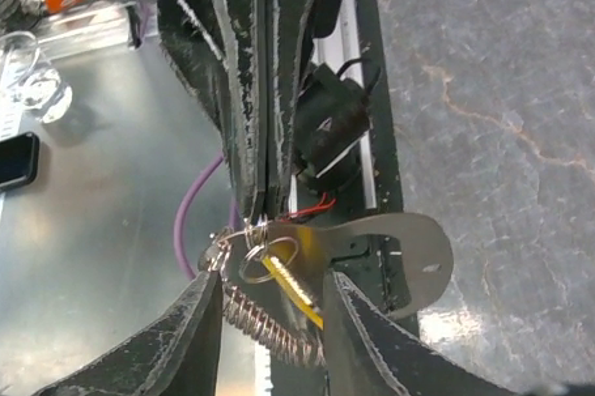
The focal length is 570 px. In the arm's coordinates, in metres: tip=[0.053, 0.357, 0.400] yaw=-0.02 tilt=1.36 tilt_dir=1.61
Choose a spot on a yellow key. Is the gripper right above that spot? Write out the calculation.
Yellow key: at (292, 289)
Going straight down, the gripper lands at: (271, 284)
Gap right in the image ≈ 0.005 m
Gap up in the image ≈ 0.000 m
Image right, in the arm's axes = (cos(yaw), sin(yaw)) = (cos(-0.02), sin(-0.02)) = (1.000, -0.020)
Image up, in the arm's axes = (-sin(yaw), cos(yaw)) = (0.020, 1.000)
Move = gap right × image right + gap up × image up = 0.005 × (1.000, -0.020) + 0.000 × (0.020, 1.000) = (0.005, 0.000) m
Goal = tip + move = (0.053, 0.357) + (0.005, 0.000) = (0.058, 0.357) m
Length of the move = √(0.005² + 0.000²) = 0.005 m
Lined up (within 0.02 m)? 0.005 < 0.02, so yes
